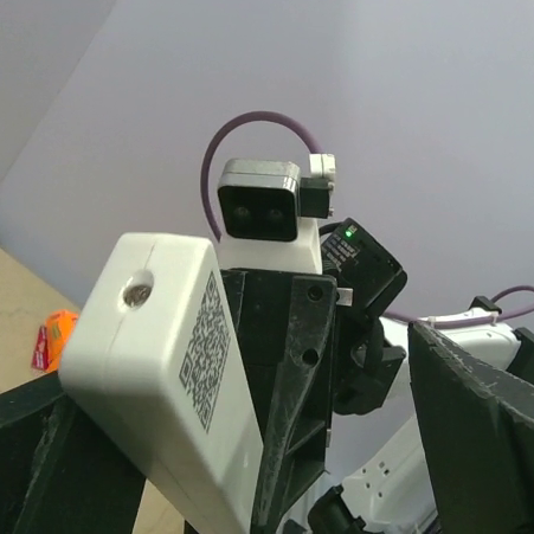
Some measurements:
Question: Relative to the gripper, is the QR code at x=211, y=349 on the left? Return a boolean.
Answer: True

